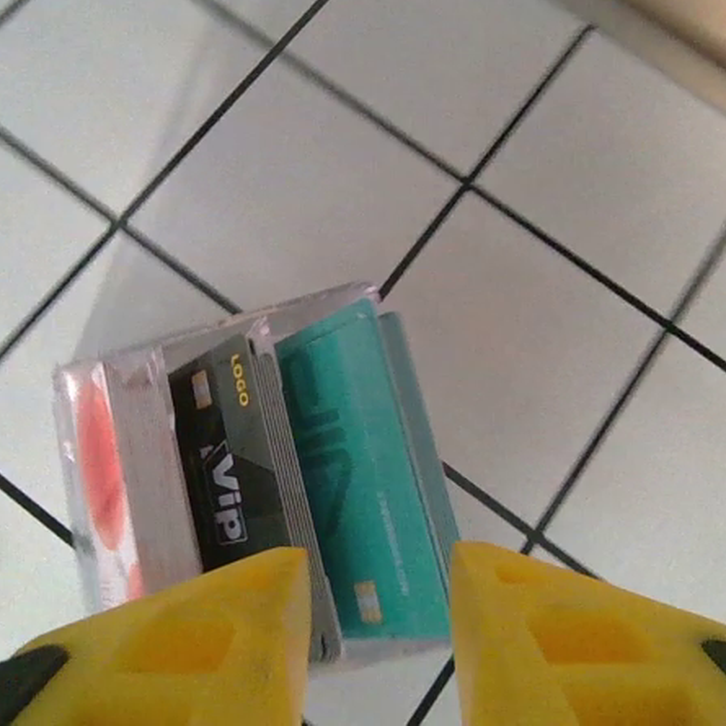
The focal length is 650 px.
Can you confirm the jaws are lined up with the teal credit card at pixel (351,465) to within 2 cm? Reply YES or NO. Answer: NO
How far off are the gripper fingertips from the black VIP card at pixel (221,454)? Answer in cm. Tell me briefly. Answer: About 10.5 cm straight-line.
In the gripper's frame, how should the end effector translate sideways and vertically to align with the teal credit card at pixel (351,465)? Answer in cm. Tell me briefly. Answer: Shift 0.6 cm to the left and 3.7 cm down.
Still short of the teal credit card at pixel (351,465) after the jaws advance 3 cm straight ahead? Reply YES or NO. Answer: YES
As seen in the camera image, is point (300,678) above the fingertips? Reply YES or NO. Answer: NO.
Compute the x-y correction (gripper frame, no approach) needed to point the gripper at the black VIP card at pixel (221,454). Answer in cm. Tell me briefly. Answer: It's 4.4 cm to the left and 4.1 cm down.
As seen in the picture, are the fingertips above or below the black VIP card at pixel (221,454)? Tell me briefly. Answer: In the picture, the fingertips are below the black VIP card at pixel (221,454).
